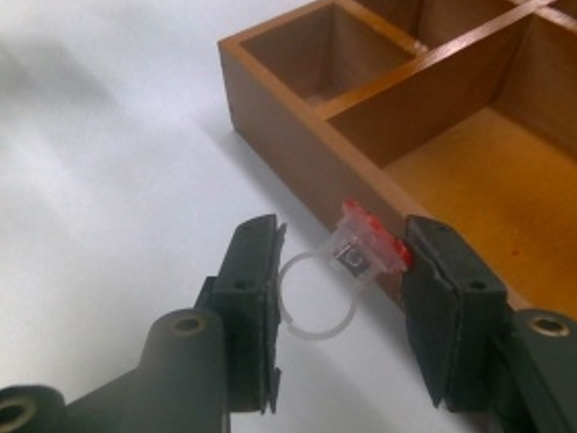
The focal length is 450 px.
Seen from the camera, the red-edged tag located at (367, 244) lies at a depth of 85 mm.
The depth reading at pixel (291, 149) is 183 mm.
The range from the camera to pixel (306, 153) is 173 mm.
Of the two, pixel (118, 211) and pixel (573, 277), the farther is pixel (118, 211).
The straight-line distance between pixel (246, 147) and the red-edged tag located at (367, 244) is 151 mm.
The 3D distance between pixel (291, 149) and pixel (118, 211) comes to 87 mm.
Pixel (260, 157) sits 221 mm from the camera.
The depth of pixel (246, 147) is 226 mm.
